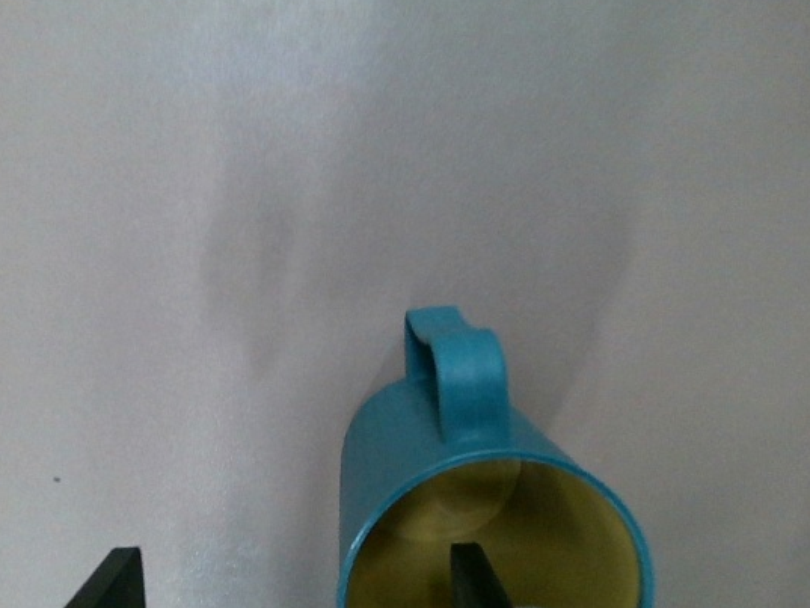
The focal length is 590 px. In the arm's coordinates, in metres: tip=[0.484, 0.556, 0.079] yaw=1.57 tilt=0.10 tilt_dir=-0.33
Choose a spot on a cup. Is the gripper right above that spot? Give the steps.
Cup: at (492, 525)
Going straight down, the gripper lands at: (314, 455)
Gap right in the image ≈ 0.069 m
Gap up in the image ≈ -0.023 m
Image right, in the arm's axes = (cos(yaw), sin(yaw)) = (cos(1.57), sin(1.57)) = (0.001, 1.000)
Image up, in the arm's axes = (-sin(yaw), cos(yaw)) = (-1.000, 0.001)
Move = gap right · image right + gap up · image up = 0.069 · (0.001, 1.000) + (-0.023) · (-1.000, 0.001) = (0.023, 0.069) m
Target = tip + move = (0.484, 0.556) + (0.023, 0.069) = (0.507, 0.625) m
Length of the move = √(0.023² + 0.069²) = 0.073 m
Lined up (within 0.02 m)? 0.073 ≥ 0.02, so no
